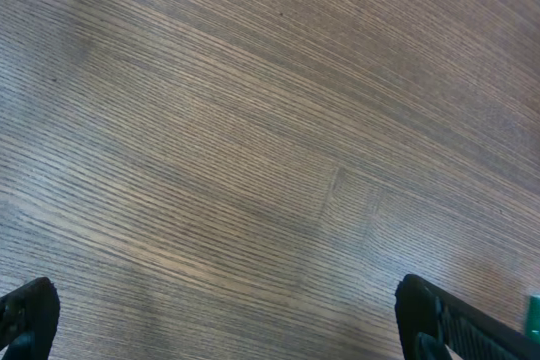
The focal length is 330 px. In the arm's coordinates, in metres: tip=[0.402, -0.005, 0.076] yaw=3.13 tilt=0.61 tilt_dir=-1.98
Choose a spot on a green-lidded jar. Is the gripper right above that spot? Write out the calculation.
Green-lidded jar: at (532, 321)
Spot straight below the gripper: (183, 255)
Offset right in the picture ≈ 0.270 m
Offset up in the picture ≈ -0.056 m
Picture right, in the arm's axes = (cos(yaw), sin(yaw)) = (cos(3.13), sin(3.13)) = (-1.000, 0.012)
Picture up, in the arm's axes = (-sin(yaw), cos(yaw)) = (-0.012, -1.000)
Move = offset right * picture right + offset up * picture up = 0.270 * (-1.000, 0.012) + (-0.056) * (-0.012, -1.000) = (-0.269, 0.059) m
Goal = tip + move = (0.402, -0.005) + (-0.269, 0.059) = (0.133, 0.054) m
Length of the move = sqrt((-0.269)^2 + 0.059^2) = 0.275 m
Lined up (within 0.02 m)? 0.275 >= 0.02, so no
